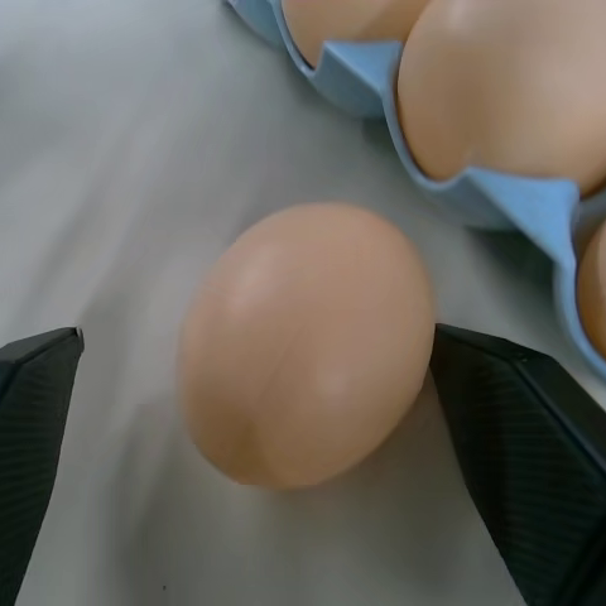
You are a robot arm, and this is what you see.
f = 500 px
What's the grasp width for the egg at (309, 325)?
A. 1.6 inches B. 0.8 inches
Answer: A
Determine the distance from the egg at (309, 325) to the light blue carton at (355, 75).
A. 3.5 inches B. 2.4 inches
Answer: B
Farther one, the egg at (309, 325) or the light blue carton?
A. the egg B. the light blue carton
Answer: B
